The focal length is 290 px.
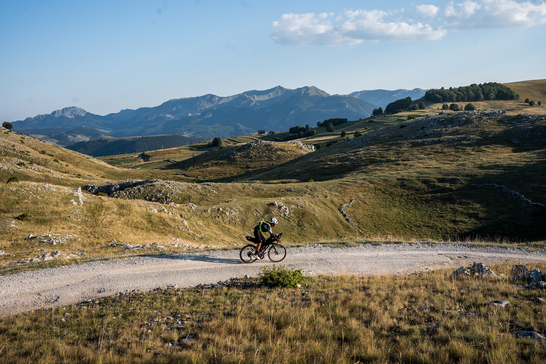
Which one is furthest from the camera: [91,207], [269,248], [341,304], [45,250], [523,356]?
[91,207]

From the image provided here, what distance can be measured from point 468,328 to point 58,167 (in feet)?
290

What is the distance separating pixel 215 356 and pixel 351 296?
729 centimetres

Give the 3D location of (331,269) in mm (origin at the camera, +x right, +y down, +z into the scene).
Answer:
(3857, 5736, 18922)

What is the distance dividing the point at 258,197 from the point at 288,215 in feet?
36.0

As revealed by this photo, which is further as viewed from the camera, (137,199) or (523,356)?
(137,199)

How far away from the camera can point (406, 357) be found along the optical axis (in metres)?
8.27

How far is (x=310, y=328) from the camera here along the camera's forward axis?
10219mm

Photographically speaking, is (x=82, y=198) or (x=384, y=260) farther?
(x=82, y=198)

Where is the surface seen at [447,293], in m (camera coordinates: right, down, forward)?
(8.23, 5.27, 13.55)

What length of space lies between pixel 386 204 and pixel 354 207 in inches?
241

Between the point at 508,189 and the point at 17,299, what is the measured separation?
62.8m

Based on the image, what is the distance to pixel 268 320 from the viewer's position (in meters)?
11.0

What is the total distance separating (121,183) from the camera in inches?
2172

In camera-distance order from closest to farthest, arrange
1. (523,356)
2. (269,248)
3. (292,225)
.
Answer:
(523,356) → (269,248) → (292,225)

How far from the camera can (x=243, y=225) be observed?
42.4 meters

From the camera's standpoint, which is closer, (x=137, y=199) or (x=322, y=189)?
(x=137, y=199)

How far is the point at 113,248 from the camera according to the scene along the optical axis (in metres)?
27.1

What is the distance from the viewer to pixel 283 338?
374 inches

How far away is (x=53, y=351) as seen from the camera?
890 centimetres

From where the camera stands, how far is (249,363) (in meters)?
7.97

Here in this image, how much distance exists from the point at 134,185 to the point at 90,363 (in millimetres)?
49626

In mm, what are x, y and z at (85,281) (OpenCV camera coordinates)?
(-10392, 5487, 15906)
